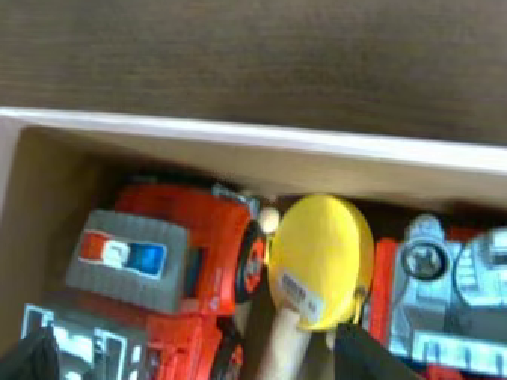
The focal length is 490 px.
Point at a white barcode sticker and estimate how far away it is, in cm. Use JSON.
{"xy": [302, 297], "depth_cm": 17.8}
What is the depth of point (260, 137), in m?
0.12
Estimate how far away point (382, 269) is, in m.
0.15
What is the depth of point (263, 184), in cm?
18.7
